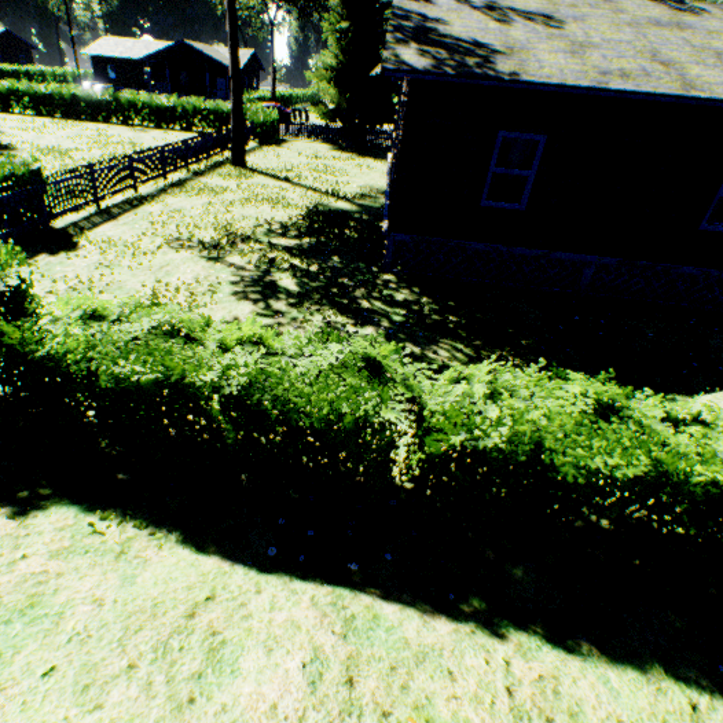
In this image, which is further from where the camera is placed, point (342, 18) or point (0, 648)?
point (342, 18)

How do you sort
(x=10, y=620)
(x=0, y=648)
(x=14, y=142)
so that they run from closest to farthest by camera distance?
(x=0, y=648) → (x=10, y=620) → (x=14, y=142)

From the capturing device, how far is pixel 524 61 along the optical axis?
881 centimetres

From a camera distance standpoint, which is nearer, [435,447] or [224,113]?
[435,447]

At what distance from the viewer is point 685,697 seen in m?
3.88

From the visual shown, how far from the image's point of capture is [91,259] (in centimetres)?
1033

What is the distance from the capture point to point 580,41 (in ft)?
32.1

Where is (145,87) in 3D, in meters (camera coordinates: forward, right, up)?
(56.86, -29.43, 37.13)

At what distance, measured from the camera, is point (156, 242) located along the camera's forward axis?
11.8 meters

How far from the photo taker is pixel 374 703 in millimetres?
2946

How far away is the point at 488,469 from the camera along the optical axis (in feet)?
14.0

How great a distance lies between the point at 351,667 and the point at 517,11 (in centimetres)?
1389

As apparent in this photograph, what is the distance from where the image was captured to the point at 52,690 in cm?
249

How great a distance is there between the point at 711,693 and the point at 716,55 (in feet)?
38.7

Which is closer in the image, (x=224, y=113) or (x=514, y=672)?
(x=514, y=672)

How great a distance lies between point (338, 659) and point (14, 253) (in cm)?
553

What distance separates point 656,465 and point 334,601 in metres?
3.00

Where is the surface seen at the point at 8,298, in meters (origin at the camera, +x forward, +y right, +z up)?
(4.77, -4.07, 0.73)

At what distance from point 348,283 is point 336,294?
2.68 ft

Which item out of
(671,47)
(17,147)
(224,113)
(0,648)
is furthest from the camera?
(224,113)

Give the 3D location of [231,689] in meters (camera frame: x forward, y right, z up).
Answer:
(2.65, -0.80, -1.99)

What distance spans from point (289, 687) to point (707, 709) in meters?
3.50

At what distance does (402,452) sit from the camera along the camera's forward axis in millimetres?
6045
